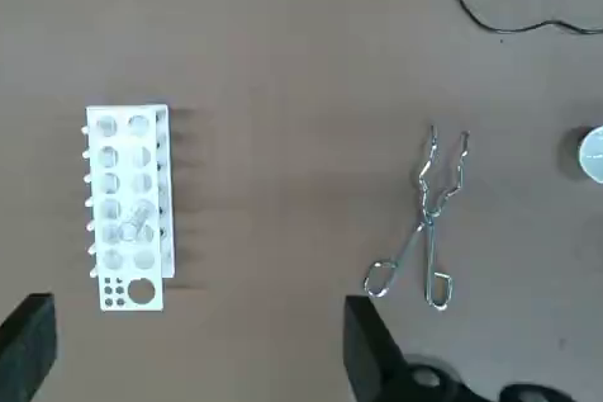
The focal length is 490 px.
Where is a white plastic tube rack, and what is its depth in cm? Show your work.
Location: (129, 207)
Endpoints: (125, 106), (133, 310)
Size in pixels = √((133 - 125)² + (310 - 106)²) = 204 px
Real size ≈ 22.4 cm
Depth = focal length × real size / size in pixels = 490 × 22.4 / 204 = 53.8 cm
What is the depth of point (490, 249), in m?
0.62
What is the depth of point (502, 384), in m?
0.64
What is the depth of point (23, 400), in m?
0.12
